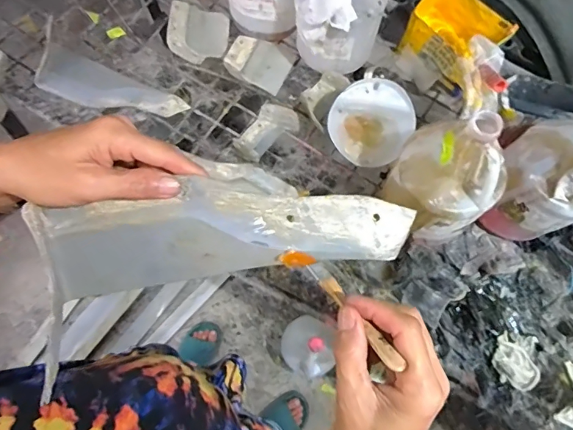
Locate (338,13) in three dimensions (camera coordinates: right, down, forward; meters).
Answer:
(0.083, -0.320, 0.691)

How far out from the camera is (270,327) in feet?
4.951

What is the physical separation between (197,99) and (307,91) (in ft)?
0.768

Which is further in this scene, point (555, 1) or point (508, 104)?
point (555, 1)

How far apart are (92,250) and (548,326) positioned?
75.0 cm

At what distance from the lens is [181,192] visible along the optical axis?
1.036ft

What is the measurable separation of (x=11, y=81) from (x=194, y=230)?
786 millimetres

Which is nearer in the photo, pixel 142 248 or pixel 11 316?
pixel 142 248

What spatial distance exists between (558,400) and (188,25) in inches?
37.95

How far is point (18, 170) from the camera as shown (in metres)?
0.286

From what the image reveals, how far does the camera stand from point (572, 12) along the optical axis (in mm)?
1286

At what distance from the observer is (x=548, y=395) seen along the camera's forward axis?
0.728 metres

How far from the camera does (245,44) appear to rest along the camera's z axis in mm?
866

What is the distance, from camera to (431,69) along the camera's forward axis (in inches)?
33.97

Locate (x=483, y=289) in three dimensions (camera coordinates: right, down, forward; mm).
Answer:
(340, 128, 749)

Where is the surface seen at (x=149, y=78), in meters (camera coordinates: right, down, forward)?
(-0.285, -0.284, 0.904)

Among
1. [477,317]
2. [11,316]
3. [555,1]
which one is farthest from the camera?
[11,316]

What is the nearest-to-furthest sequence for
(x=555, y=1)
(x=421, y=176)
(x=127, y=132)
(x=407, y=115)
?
(x=127, y=132)
(x=421, y=176)
(x=407, y=115)
(x=555, y=1)

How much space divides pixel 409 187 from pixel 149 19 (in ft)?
2.262

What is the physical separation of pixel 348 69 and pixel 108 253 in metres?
0.691

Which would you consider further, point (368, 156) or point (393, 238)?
point (368, 156)

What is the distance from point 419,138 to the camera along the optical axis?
632 mm

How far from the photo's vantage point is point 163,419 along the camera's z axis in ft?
1.296
